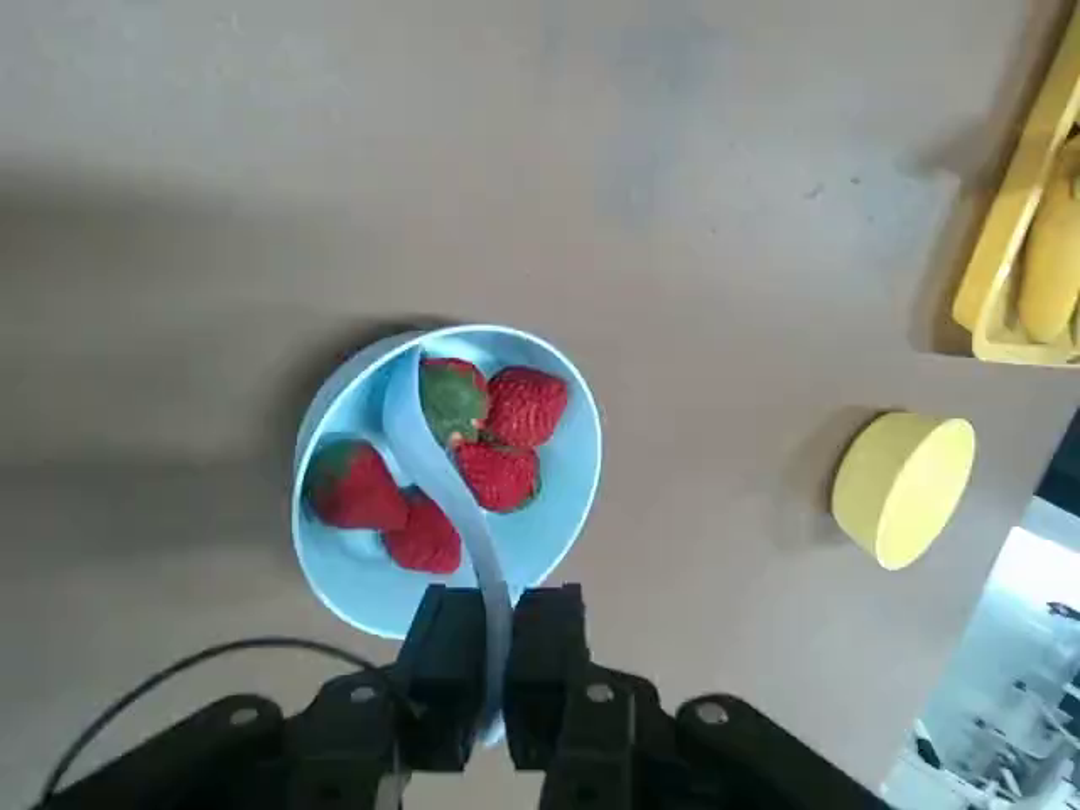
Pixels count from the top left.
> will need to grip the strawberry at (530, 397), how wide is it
A grasp on the strawberry at (530, 397) requires a jaw opening of about 3 cm.
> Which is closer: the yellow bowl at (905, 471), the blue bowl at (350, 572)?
Comparing the yellow bowl at (905, 471) with the blue bowl at (350, 572), the nearer to the camera is the blue bowl.
